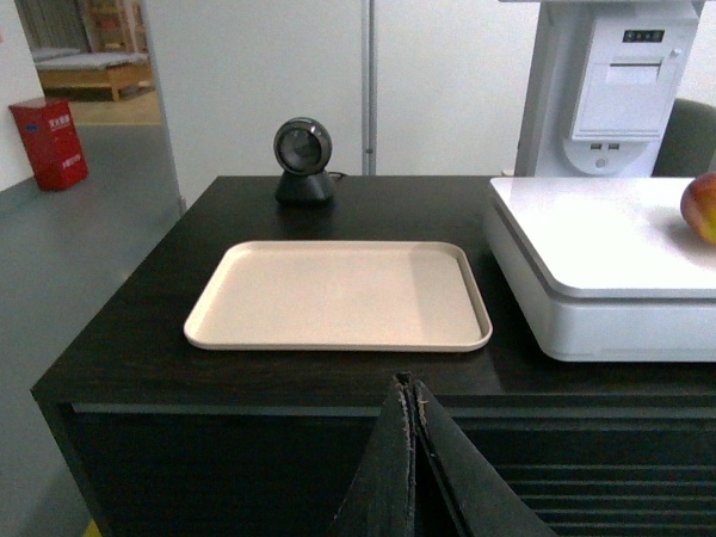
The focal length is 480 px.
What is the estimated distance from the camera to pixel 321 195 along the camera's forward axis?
2.556 feet

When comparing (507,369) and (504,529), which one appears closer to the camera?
(504,529)

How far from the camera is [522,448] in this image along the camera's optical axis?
0.412 metres

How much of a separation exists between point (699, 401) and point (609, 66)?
1.359 ft

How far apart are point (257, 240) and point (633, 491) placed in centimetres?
52.4

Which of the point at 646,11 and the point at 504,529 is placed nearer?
the point at 504,529

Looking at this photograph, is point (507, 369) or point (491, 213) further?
point (491, 213)

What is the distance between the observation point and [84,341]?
470 mm

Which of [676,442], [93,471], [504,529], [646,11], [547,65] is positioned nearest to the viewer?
[504,529]

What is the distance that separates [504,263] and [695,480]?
0.271 metres

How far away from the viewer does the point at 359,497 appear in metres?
0.067

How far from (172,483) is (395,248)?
0.368m

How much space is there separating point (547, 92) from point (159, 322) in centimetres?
57.4

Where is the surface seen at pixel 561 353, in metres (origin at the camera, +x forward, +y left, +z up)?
(0.403, -0.173, -0.073)

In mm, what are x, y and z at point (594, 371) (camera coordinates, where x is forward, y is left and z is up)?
(414, -208, -91)

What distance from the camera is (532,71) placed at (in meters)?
0.699

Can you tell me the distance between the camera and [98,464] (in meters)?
0.451

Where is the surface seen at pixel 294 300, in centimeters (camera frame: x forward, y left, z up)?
(53.1, 7.0, -3.5)

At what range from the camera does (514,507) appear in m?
0.065

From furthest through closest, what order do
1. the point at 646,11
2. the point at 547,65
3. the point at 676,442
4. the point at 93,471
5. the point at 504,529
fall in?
the point at 547,65, the point at 646,11, the point at 93,471, the point at 676,442, the point at 504,529

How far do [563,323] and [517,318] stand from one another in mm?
94

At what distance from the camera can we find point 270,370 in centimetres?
42.9

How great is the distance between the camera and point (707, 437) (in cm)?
40.5
